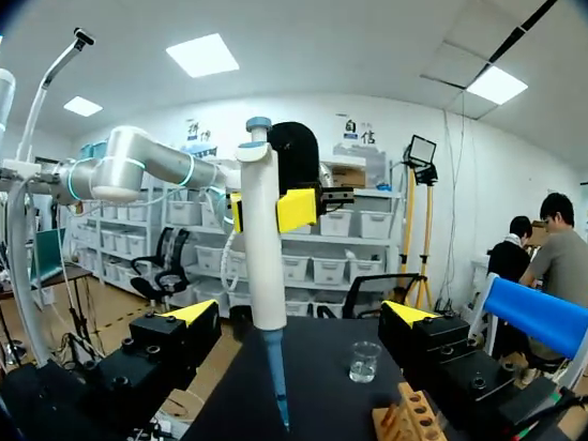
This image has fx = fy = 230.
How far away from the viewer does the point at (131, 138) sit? 40.8 cm.
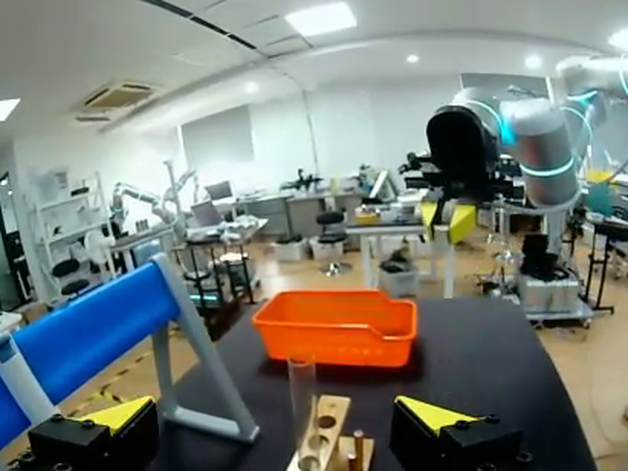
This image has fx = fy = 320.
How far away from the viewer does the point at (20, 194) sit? 310.5 cm.
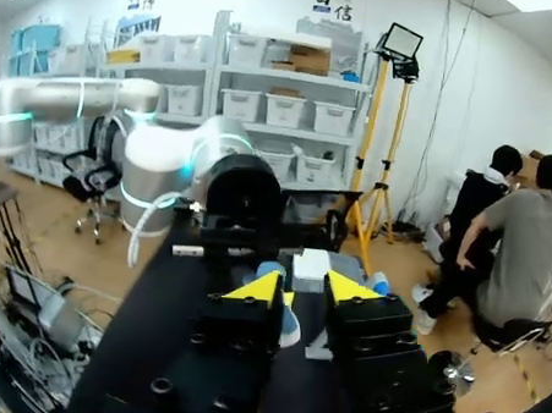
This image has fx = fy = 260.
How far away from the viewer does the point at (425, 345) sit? 131.5 cm.
